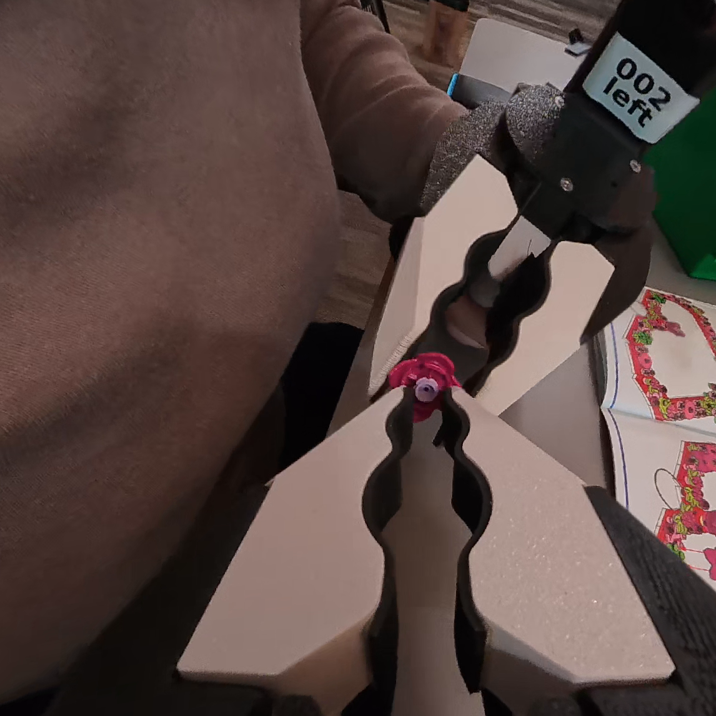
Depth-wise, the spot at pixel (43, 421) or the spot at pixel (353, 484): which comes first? The spot at pixel (353, 484).
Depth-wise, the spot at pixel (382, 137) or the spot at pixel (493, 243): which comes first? The spot at pixel (493, 243).
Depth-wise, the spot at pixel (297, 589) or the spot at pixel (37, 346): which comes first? The spot at pixel (297, 589).
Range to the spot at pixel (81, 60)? I'd say 0.151 m.
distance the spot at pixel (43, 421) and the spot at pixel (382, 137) roughly 0.267 m
